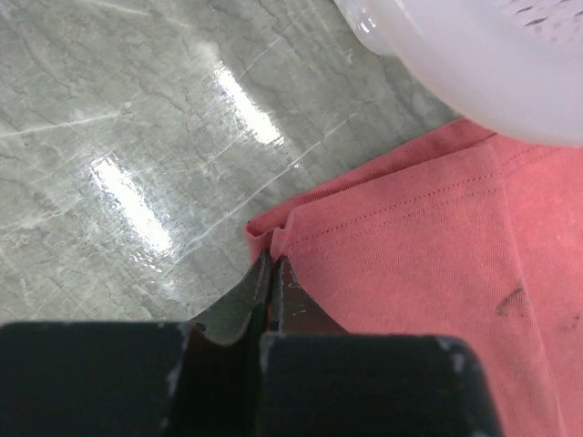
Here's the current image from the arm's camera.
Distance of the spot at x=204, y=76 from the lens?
144 mm

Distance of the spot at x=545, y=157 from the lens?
160 mm

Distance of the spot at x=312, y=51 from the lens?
146 mm

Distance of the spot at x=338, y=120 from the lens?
151 mm

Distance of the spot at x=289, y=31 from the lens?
144 mm

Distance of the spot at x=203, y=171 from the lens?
149 mm

